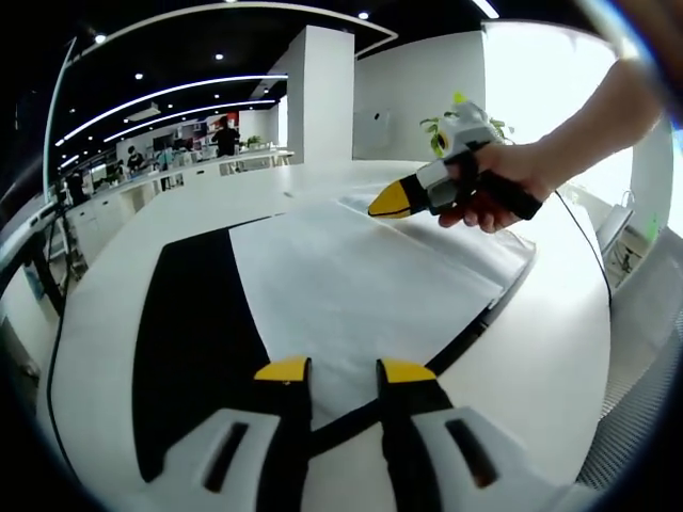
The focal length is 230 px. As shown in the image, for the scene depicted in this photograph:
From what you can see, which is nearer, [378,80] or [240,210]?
[240,210]

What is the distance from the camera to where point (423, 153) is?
2653mm

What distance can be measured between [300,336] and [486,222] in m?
0.22

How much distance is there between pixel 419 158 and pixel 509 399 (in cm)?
312.9

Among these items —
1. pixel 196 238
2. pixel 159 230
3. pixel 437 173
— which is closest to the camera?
pixel 437 173

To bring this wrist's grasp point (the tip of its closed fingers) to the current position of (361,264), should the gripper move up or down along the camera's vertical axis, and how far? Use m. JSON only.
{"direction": "up", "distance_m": 0.051}

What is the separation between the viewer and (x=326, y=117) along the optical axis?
2504 mm

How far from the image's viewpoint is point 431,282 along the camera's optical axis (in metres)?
0.18

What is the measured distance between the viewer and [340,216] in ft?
1.04

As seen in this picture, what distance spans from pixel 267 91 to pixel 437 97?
532.1cm

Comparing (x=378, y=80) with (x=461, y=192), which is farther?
(x=378, y=80)

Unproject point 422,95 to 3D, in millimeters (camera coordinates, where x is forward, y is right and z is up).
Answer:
(2343, 1055, 2181)

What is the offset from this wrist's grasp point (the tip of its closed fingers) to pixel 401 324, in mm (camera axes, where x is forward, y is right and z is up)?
(31, 36, 11)

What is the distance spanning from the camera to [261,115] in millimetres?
5572

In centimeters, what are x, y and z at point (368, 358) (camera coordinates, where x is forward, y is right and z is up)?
(12.4, 1.5, -6.1)

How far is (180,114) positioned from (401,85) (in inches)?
242.82

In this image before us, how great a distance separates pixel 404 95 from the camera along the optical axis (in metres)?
2.56

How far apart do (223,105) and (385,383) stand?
7405 millimetres

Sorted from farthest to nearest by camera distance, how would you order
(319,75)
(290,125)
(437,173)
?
(290,125), (319,75), (437,173)

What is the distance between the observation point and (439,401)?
6.4 centimetres

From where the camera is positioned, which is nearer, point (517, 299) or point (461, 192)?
point (517, 299)

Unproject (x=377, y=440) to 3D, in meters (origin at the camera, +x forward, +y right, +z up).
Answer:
(0.081, 0.016, -0.090)

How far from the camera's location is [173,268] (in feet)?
0.69

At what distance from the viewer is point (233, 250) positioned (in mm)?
246

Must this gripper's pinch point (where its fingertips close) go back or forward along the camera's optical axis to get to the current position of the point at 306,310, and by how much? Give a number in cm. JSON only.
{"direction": "forward", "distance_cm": 4.6}

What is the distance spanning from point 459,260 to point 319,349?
0.16 metres

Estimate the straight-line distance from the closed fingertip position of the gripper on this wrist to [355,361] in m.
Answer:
0.009
